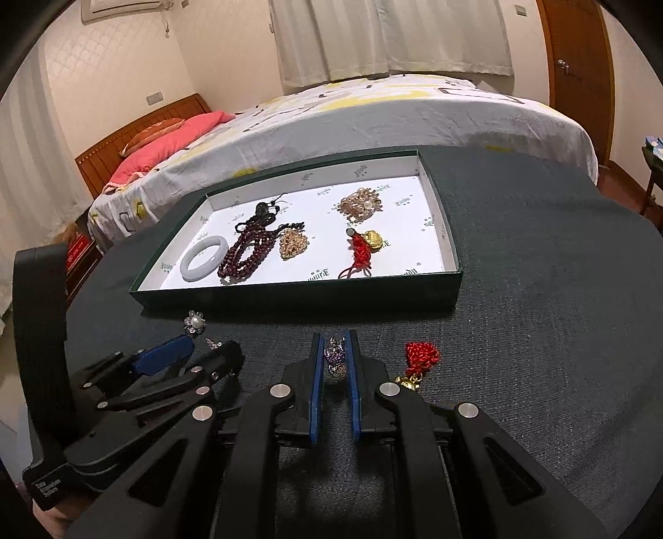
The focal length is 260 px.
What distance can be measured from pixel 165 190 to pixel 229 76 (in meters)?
1.668

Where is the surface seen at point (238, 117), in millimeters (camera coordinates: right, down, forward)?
(-624, -1039, 1326)

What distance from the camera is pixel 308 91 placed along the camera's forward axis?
1365 millimetres

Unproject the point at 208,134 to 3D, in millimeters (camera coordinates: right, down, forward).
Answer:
(-703, -798, 1121)

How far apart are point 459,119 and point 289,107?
69.8 cm

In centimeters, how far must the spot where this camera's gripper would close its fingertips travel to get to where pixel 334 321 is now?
5.1

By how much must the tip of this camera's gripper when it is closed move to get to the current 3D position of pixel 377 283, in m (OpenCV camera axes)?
(0.024, -0.033, 0.022)

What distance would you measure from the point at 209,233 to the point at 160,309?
0.451 ft

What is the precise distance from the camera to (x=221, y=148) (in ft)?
1.814

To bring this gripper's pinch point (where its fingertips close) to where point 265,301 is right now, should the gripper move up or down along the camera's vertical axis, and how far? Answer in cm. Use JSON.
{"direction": "up", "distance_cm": 1.9}

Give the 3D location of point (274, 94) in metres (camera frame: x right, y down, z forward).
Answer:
(-0.489, -1.472, 1.605)

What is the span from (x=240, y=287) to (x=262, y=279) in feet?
0.180

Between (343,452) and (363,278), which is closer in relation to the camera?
(343,452)

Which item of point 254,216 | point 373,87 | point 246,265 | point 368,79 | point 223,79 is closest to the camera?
point 246,265

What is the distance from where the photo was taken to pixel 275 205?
31.6cm

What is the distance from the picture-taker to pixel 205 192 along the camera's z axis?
0.547 m

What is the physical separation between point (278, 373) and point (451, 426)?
0.125 metres

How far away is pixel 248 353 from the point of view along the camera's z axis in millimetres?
177

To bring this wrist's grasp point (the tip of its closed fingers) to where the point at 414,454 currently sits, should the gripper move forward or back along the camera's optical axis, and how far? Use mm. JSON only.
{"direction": "back", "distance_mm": 80}

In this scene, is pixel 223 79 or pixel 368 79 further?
pixel 223 79

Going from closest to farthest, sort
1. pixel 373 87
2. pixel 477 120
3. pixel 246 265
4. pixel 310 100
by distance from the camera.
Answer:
pixel 246 265 → pixel 477 120 → pixel 373 87 → pixel 310 100

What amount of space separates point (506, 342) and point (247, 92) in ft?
7.612

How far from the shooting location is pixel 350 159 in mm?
301

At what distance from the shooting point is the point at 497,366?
0.410 feet

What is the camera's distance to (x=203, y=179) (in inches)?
23.95

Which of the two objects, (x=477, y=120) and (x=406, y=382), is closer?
(x=406, y=382)

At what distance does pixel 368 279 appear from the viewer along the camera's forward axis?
0.150 metres
